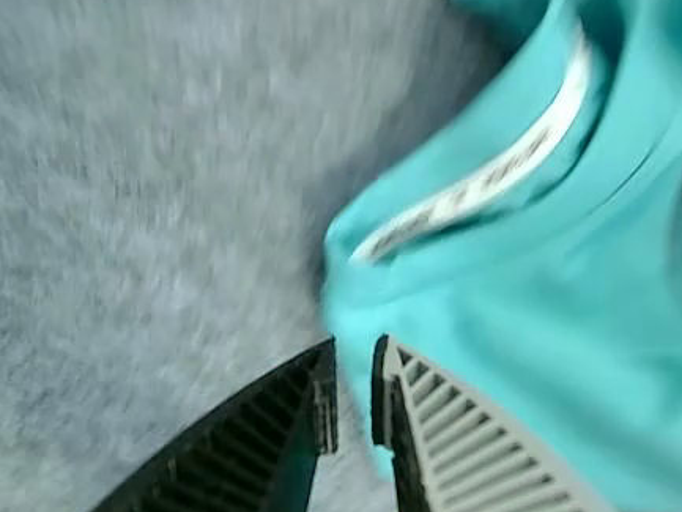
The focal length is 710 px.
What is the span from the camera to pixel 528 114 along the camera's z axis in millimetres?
203

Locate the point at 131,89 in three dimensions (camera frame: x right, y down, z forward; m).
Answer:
(-0.066, -0.053, 0.228)

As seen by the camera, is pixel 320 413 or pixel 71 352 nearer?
pixel 320 413

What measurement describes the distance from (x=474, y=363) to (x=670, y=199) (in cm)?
8.2

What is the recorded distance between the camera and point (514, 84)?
0.20 meters

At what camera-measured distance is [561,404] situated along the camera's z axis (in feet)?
0.76

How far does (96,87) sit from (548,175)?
0.467 ft

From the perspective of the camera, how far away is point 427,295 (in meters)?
0.23

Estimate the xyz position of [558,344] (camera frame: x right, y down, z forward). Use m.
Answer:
(0.070, 0.028, 0.229)

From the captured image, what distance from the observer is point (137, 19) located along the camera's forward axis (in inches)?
8.76

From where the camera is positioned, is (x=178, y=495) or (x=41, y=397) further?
(x=41, y=397)

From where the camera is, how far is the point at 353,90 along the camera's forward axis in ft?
0.75

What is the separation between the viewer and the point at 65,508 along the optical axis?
0.871ft

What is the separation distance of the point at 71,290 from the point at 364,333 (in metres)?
0.10

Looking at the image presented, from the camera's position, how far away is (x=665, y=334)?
238mm

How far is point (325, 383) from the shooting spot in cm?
12.3

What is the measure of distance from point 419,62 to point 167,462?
0.17 m

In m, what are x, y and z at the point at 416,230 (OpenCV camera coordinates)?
(0.023, -0.008, 0.216)

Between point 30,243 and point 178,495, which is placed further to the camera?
point 30,243

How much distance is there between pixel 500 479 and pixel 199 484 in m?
0.04

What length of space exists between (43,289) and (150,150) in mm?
59
